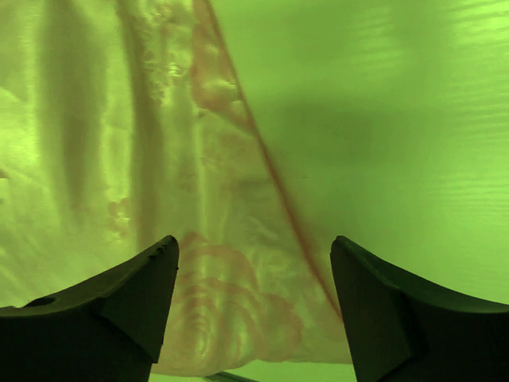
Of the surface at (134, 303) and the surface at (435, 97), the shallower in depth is the surface at (134, 303).
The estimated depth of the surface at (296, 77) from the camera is 0.18 metres.
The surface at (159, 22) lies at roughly 0.20 metres from the camera.
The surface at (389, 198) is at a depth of 0.19 metres.
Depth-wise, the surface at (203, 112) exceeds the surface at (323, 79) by 0.03 metres.
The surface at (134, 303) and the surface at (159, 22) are 0.18 metres apart.
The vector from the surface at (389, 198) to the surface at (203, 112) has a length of 0.13 metres.
